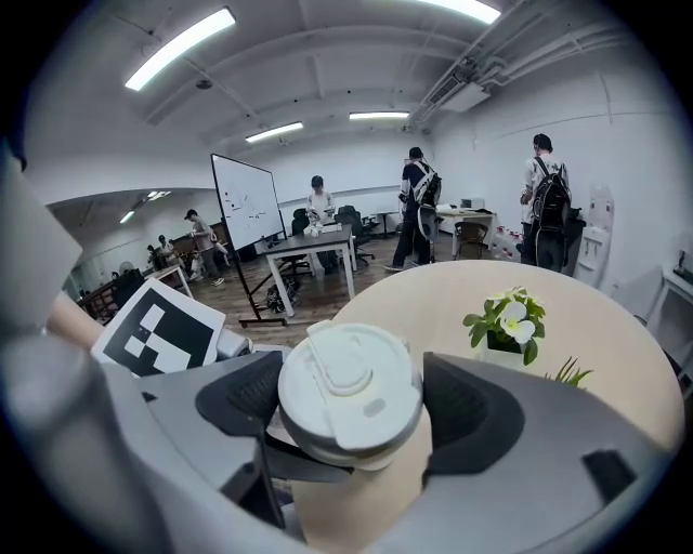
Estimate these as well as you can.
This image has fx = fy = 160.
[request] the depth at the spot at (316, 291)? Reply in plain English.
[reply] 2.146 m.
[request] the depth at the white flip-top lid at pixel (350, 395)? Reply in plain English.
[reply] 0.063 m.
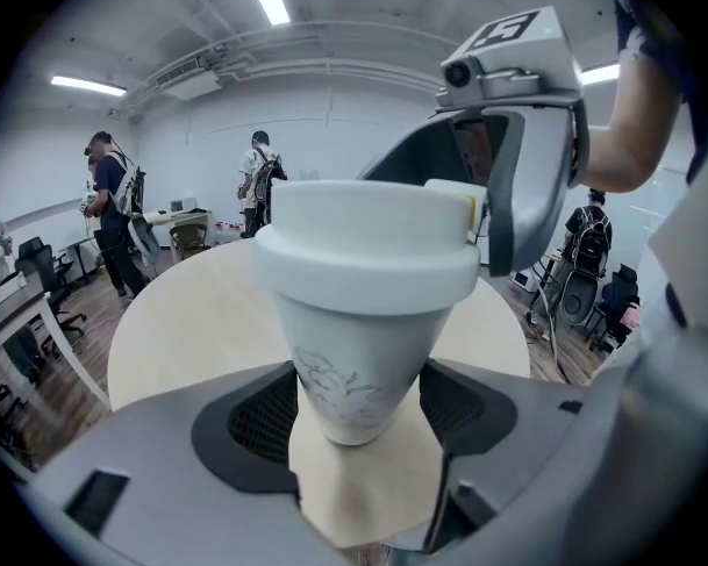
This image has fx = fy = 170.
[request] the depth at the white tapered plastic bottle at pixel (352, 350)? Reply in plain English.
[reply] 0.050 m.
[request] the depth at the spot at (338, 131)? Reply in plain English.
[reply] 2.137 m.
